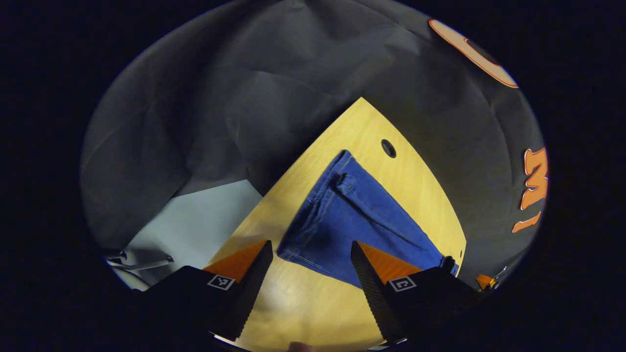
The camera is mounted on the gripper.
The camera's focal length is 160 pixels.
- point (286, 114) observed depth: 538 mm
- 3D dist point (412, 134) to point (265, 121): 556 mm
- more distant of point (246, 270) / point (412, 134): point (412, 134)
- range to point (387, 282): 67 mm
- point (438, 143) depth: 422 mm
